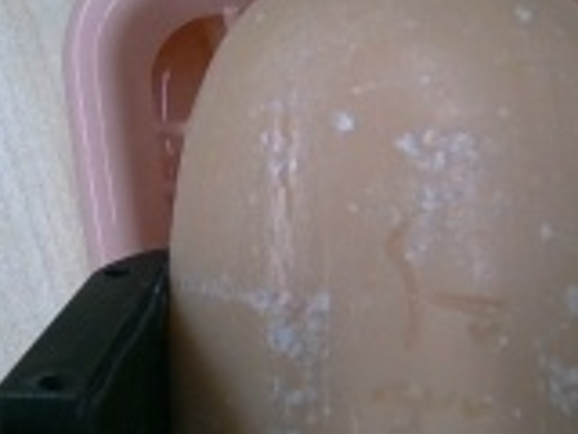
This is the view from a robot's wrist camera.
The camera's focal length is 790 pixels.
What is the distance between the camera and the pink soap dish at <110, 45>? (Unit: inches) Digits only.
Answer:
5
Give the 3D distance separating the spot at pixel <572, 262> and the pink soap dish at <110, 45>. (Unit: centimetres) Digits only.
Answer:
7
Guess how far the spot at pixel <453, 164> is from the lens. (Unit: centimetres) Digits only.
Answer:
7
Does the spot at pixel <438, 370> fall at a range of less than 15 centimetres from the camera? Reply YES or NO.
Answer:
YES.
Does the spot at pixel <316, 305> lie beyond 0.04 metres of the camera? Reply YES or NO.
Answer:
YES.
